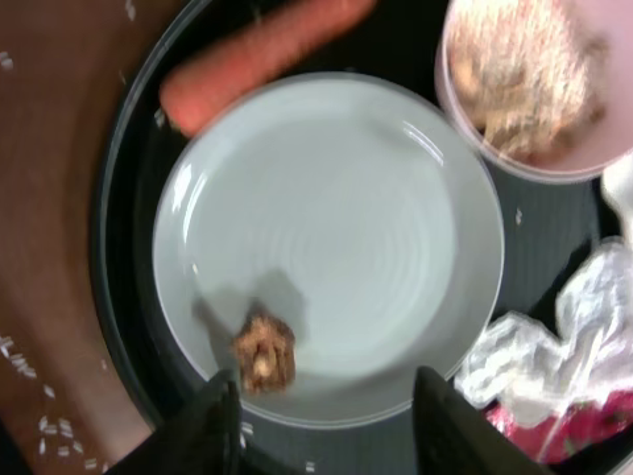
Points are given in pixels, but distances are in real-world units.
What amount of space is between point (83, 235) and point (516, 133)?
238 millimetres

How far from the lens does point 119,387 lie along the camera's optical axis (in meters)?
0.25

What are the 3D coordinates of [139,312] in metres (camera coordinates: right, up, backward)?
(-0.097, -0.041, -0.238)

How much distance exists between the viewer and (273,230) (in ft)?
0.79

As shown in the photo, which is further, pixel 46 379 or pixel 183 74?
pixel 46 379

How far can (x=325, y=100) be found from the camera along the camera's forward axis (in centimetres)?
22.9

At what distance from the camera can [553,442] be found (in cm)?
25.6

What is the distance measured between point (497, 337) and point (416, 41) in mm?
177

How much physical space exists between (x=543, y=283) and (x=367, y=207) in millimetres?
119

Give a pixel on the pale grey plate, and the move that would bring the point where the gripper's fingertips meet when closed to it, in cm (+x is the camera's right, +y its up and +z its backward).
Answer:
(329, 224), offset (0.5, 4.1, -14.9)

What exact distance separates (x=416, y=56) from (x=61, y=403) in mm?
284

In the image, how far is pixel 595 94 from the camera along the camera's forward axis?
227 millimetres

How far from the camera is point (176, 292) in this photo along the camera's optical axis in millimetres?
232

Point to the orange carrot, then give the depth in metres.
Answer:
[263, 60], 0.212 metres

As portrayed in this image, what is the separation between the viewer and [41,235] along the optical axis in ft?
0.79

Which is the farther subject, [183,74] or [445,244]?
[445,244]

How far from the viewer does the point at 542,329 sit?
0.841 feet

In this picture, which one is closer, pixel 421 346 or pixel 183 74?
pixel 183 74

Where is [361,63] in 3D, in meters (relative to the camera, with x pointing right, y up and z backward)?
(0.025, 0.096, -0.236)
